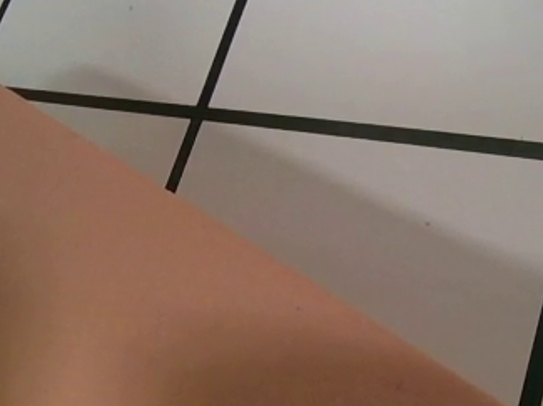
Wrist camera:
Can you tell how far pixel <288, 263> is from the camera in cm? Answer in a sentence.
The range from the camera to pixel <288, 263> is 15.0 cm.
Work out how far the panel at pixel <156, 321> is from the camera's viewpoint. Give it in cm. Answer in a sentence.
The panel at pixel <156, 321> is at a depth of 11.1 cm.
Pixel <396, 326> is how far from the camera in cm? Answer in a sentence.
The camera depth at pixel <396, 326> is 13.2 cm.
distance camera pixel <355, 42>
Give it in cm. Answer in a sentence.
The camera depth at pixel <355, 42> is 16.5 cm.
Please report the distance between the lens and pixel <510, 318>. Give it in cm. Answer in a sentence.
Pixel <510, 318> has a depth from the camera of 12.2 cm.
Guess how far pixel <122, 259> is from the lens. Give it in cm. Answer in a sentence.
The range from the camera to pixel <122, 259> is 11.9 cm.
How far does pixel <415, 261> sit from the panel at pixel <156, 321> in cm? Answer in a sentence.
In the real scene, the panel at pixel <156, 321> and pixel <415, 261> are separated by 5.5 cm, point to point.
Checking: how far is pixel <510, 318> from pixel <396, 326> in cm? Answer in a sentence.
The direct distance between pixel <510, 318> and pixel <396, 326> works out to 2.3 cm.
